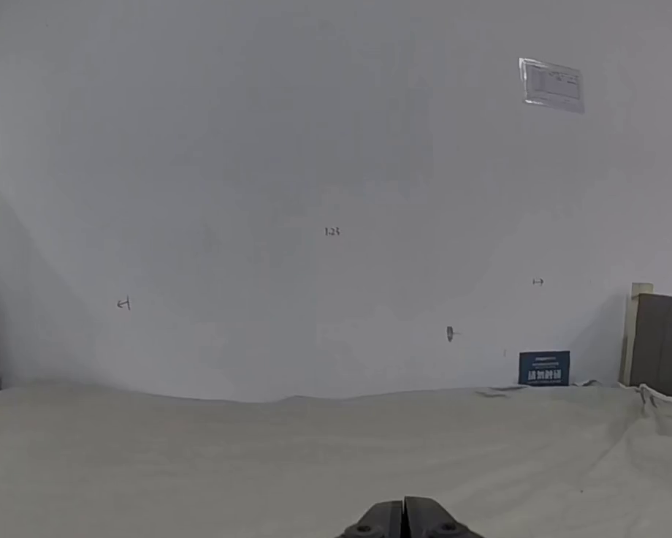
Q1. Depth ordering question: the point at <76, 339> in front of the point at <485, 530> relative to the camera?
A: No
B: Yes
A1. A

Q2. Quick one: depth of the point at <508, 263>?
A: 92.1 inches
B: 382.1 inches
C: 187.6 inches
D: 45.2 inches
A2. D

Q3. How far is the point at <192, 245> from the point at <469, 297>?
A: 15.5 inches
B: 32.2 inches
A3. B

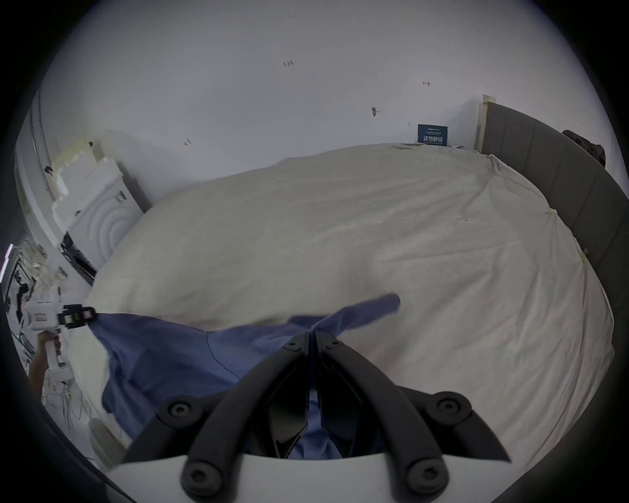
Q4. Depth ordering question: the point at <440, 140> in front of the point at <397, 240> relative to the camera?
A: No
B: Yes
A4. A

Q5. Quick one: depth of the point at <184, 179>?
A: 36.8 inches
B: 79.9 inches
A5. A

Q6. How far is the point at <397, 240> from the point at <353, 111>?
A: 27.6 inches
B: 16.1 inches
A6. A

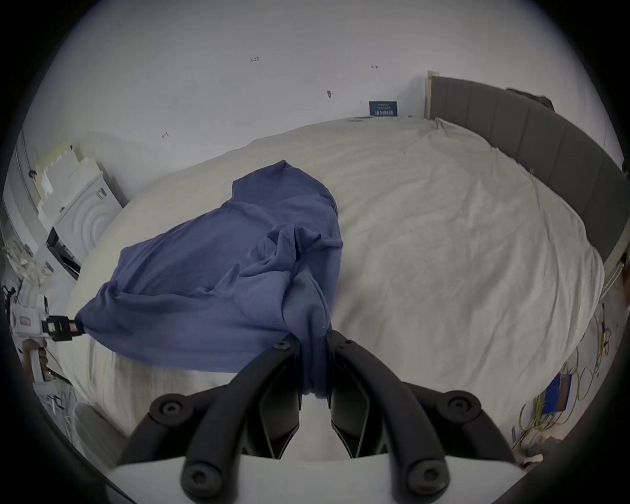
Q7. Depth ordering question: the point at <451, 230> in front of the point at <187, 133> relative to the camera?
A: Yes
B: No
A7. A

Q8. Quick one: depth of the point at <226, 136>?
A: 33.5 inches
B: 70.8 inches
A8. A

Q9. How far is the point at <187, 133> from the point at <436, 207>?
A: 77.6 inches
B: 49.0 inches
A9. B

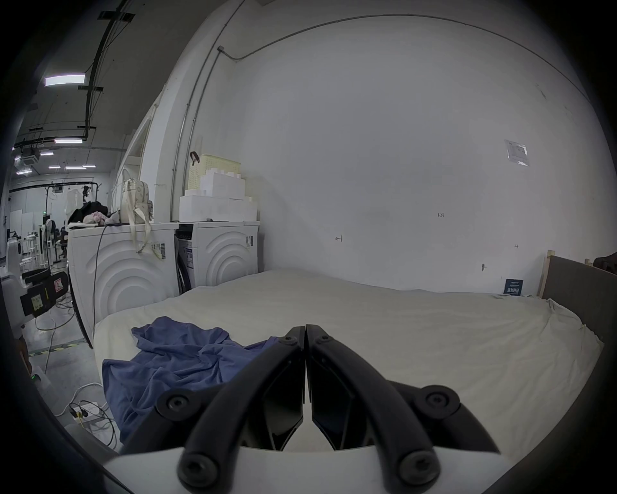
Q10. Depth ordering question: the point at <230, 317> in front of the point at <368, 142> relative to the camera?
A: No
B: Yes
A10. B

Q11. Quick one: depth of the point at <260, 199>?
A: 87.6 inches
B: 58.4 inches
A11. B

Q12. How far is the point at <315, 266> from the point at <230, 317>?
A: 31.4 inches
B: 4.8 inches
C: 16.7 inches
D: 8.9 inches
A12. A

